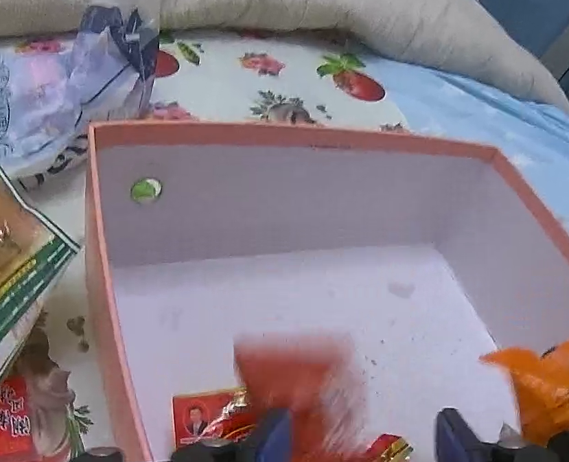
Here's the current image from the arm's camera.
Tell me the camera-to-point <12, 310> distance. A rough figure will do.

~251 mm

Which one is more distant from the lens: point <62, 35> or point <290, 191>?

Point <62, 35>

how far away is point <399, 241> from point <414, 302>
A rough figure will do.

~56 mm

